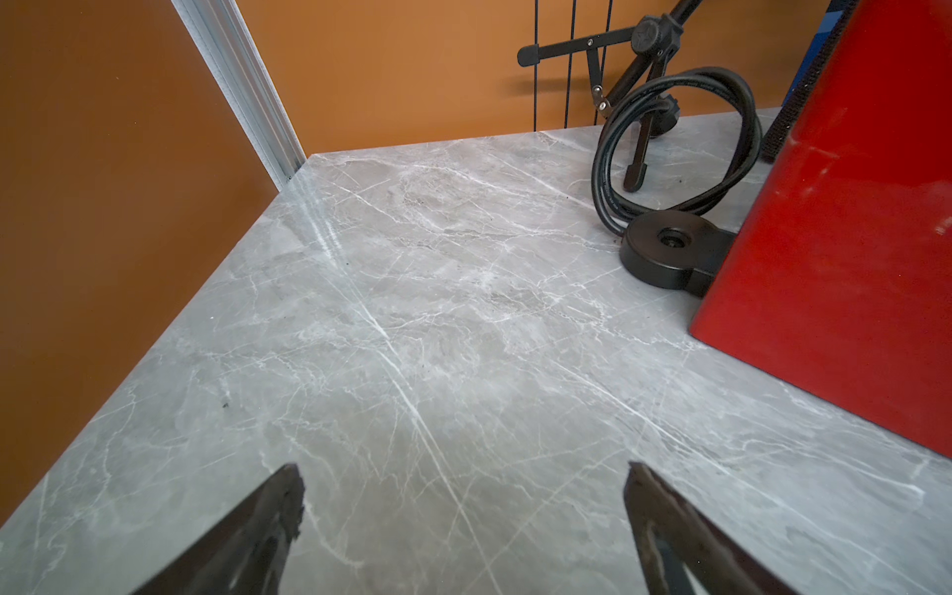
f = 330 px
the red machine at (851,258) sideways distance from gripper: Right 5.8 inches.
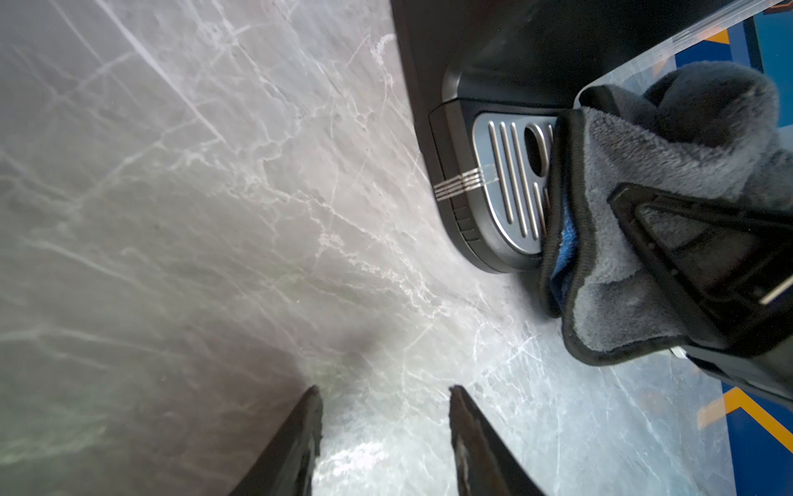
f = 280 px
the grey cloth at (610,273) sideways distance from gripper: Right 4.7 inches.
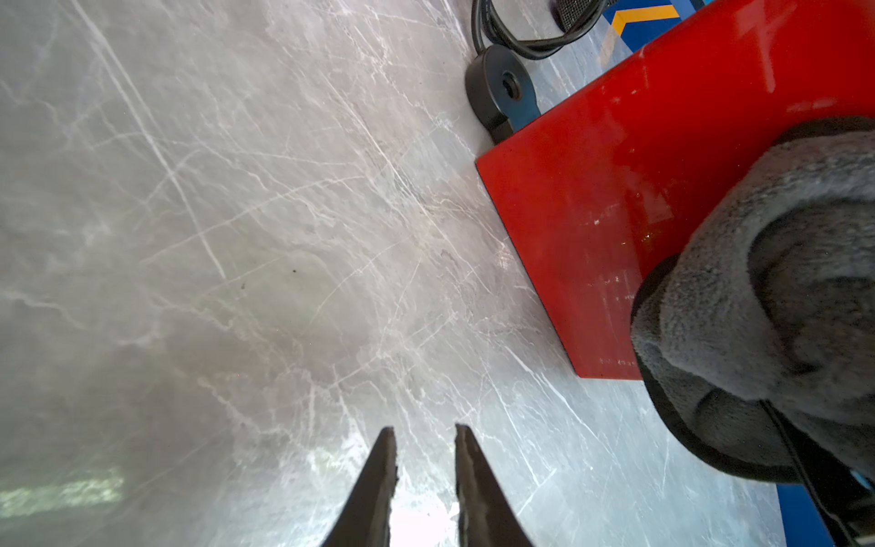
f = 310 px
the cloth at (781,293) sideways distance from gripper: Right 5.0 inches.
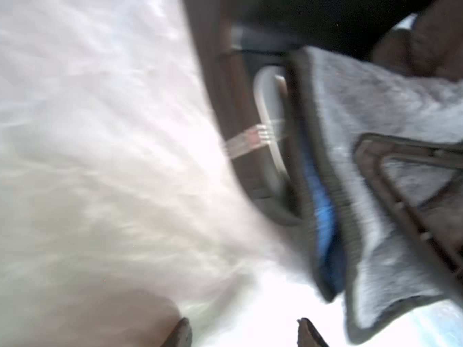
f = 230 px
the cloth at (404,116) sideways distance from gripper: Right 2.5 inches.
